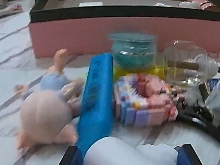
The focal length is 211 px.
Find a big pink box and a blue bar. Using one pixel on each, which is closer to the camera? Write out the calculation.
Big pink box: pixel (76, 37), depth ≈ 22.6 cm
Blue bar: pixel (97, 100), depth ≈ 15.6 cm
Comparison: 15.6 < 22.6
Answer: blue bar
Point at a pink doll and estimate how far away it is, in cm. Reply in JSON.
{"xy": [47, 117], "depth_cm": 13.3}
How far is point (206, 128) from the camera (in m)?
0.165
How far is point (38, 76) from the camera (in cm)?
20.8
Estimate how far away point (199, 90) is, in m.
0.202
